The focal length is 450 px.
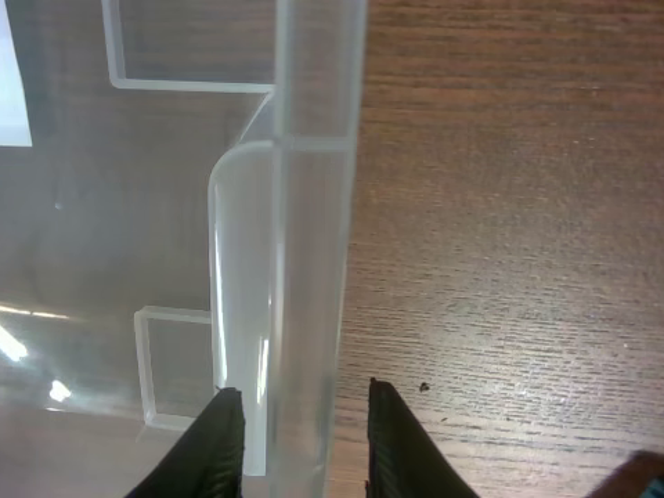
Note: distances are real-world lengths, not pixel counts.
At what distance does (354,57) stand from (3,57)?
0.482ft

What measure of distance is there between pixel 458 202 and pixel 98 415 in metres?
0.224

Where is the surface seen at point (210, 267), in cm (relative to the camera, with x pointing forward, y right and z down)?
(20.6, -5.7, 0.9)

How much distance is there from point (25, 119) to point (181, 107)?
72 mm

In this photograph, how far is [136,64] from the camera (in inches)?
6.90

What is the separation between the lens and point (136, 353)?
0.739ft

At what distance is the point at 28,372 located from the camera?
232mm

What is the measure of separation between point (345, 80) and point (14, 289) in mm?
192

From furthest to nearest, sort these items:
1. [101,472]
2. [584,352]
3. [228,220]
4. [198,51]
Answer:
[101,472] → [584,352] → [228,220] → [198,51]

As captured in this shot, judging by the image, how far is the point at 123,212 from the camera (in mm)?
198

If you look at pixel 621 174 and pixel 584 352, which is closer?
pixel 621 174

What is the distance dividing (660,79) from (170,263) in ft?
0.691

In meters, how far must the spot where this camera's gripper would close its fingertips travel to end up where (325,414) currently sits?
0.149

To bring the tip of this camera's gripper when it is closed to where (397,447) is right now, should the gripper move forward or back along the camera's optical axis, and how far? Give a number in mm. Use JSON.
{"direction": "back", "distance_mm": 26}

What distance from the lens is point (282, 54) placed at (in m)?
0.174

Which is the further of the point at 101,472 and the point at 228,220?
the point at 101,472

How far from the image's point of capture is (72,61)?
175mm

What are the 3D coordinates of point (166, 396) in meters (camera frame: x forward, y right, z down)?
(0.234, -0.089, 0.080)

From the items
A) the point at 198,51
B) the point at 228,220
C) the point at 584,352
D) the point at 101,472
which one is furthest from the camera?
the point at 101,472

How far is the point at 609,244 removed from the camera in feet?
0.654

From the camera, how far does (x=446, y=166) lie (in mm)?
189

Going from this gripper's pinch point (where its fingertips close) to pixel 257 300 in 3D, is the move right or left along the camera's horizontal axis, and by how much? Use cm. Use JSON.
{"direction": "left", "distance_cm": 2.5}

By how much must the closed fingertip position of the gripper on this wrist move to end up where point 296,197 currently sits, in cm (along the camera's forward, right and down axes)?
(9.8, -0.6, -5.7)

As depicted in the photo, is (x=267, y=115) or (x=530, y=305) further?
(x=530, y=305)

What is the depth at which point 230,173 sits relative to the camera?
0.190 m

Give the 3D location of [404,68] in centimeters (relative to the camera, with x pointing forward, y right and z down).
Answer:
(17.6, 2.8, -7.0)

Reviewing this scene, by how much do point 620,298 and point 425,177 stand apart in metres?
0.102
